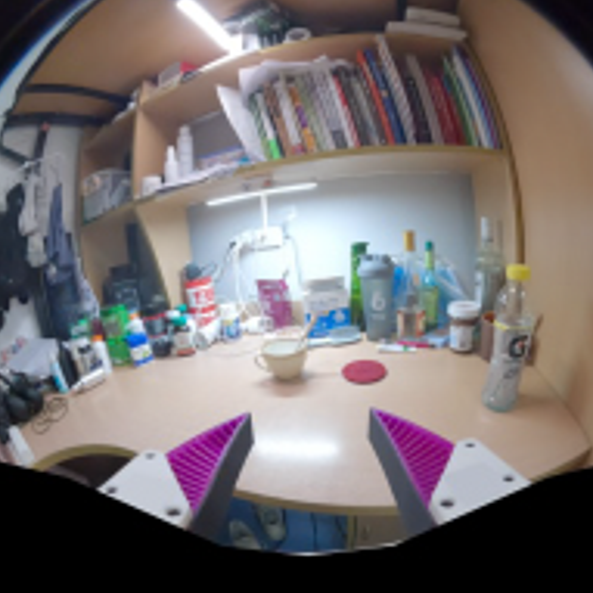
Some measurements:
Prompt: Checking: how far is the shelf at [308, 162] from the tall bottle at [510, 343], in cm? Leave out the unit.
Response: 54.0

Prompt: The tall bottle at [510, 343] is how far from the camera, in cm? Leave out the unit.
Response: 31.0

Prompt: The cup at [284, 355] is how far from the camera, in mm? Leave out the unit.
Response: 520

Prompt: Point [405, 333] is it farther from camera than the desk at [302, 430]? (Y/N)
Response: Y

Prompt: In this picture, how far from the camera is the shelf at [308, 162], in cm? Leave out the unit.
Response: 56.5

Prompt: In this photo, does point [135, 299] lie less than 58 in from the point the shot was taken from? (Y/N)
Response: Y

